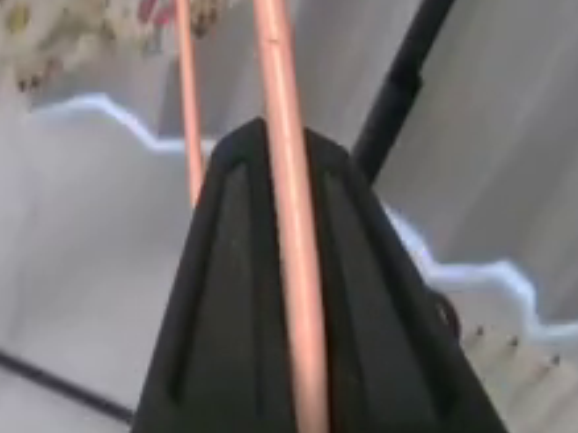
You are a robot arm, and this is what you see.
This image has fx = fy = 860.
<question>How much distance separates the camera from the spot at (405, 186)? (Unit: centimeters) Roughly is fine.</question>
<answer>around 150 centimeters</answer>
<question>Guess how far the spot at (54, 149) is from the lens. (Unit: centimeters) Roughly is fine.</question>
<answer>around 147 centimeters</answer>
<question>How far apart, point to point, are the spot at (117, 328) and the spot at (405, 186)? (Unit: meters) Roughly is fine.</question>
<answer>around 0.56 meters</answer>
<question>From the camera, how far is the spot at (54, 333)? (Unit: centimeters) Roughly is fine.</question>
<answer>around 124 centimeters</answer>
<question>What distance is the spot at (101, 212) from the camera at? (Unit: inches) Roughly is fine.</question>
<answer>around 55 inches</answer>
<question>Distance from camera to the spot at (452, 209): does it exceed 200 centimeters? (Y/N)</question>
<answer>N</answer>
